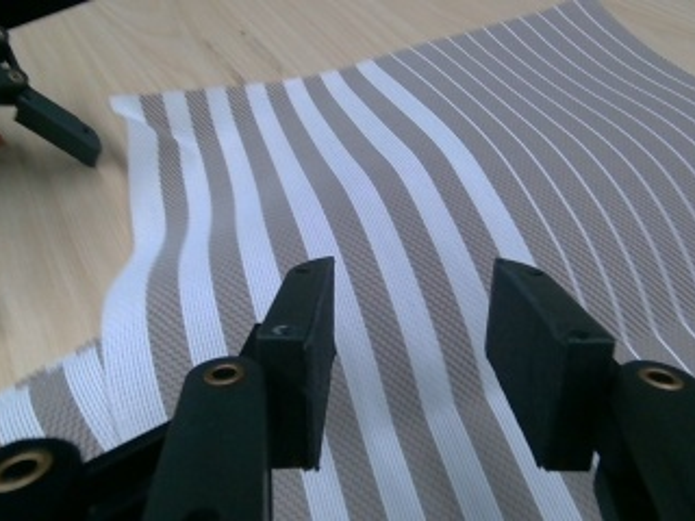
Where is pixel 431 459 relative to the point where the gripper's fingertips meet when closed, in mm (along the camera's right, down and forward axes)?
(15, 60, 46)

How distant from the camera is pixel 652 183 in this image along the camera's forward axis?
0.21m

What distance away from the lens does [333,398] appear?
16.4 cm

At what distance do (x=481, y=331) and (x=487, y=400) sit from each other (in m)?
0.03

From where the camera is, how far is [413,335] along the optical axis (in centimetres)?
17.2

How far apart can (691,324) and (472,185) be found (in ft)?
0.33

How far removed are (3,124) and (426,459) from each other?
0.31m

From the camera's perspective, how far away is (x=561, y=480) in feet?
0.49

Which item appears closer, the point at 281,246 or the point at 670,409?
the point at 670,409

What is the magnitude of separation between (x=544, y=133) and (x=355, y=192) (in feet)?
0.38

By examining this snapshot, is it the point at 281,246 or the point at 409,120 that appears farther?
the point at 409,120

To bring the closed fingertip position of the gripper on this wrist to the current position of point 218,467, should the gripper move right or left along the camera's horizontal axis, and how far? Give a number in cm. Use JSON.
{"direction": "left", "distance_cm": 2.8}

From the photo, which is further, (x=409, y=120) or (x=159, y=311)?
(x=409, y=120)

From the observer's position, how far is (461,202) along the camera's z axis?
0.19 metres

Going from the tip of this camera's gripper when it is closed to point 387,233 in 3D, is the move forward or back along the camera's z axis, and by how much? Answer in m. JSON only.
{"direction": "forward", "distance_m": 0.065}

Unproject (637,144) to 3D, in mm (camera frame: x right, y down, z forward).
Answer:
(145, -58, 229)

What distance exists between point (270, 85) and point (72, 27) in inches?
6.98

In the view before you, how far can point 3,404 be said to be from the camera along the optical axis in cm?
15.7

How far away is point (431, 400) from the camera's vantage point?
166mm

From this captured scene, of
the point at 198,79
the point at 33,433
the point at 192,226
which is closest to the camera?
the point at 33,433

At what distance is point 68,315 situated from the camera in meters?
0.21

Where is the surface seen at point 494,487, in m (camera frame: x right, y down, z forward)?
(0.048, 0.074, 0.151)

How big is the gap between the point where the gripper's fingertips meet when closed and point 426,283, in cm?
6.6

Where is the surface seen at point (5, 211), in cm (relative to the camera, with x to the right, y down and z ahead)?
(-17.7, -2.5, 25.0)

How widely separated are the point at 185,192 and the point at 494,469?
0.623 feet

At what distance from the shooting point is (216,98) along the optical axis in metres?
0.28

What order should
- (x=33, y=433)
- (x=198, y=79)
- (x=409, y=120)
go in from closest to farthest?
(x=33, y=433) → (x=409, y=120) → (x=198, y=79)
